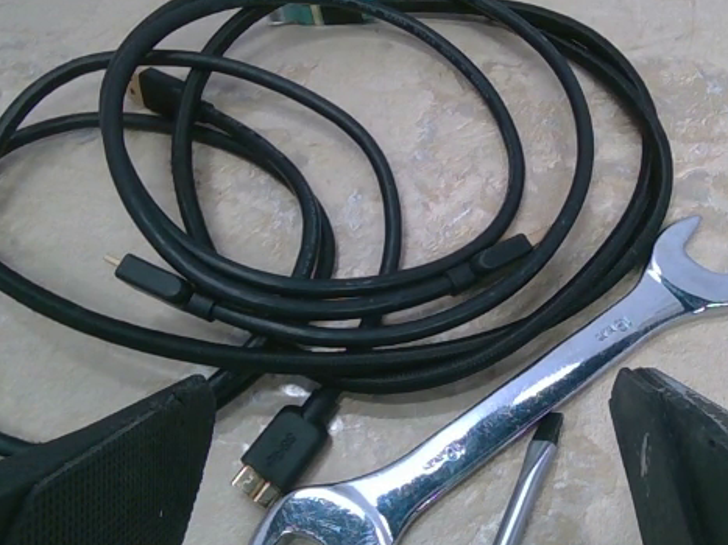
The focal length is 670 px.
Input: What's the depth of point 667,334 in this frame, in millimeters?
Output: 191 millimeters
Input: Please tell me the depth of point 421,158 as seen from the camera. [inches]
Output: 9.2 inches
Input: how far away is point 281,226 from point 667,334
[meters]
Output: 0.127 meters
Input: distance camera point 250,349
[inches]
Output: 7.3 inches
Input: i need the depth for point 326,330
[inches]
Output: 7.2 inches
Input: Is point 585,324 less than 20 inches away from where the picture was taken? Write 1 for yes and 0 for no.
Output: 1
